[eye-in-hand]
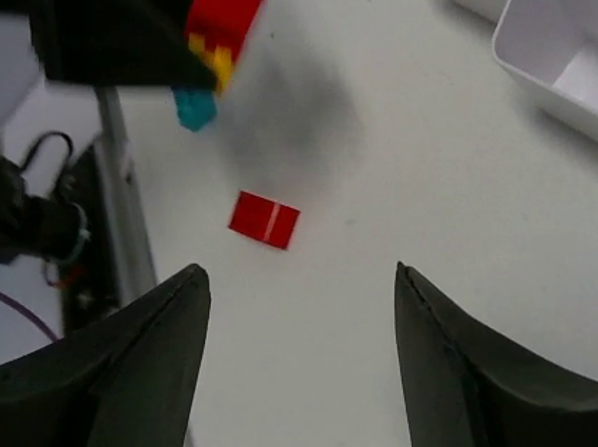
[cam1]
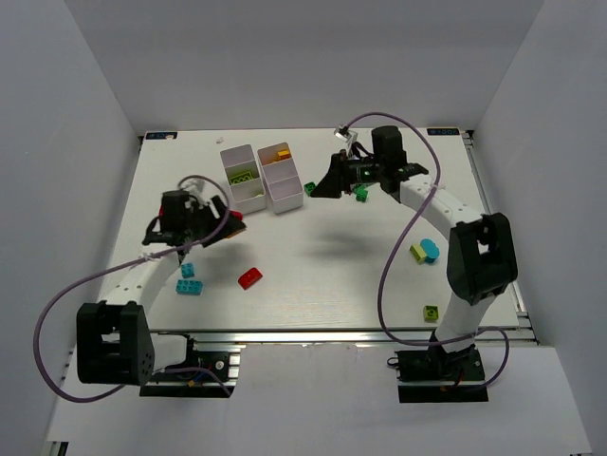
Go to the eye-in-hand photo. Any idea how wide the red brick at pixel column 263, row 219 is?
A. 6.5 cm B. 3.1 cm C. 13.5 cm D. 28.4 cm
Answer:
B
